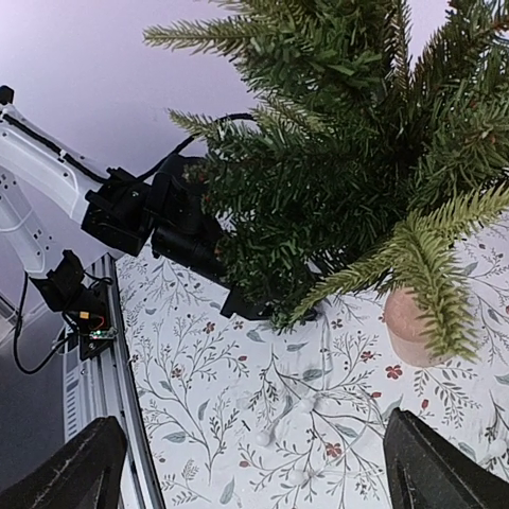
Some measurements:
Input: Is the tree near x=374, y=159 farther from the right or left edge of the photo?
Output: left
Input: In a horizontally flipped copy of this photo, which side would the white ball near x=263, y=437 be on compared with the tree near x=374, y=159, left or right?
Output: right
Input: Moving the white ball near x=263, y=437 and the tree near x=374, y=159 only sideways so that one eclipses the other as seen from the camera, which does the eclipsing, the white ball near x=263, y=437 or the tree near x=374, y=159?
Output: the tree
Input: Sorting items by how far they are from the camera, closest first, does the tree near x=374, y=159 come after the white ball near x=263, y=437?
Output: no
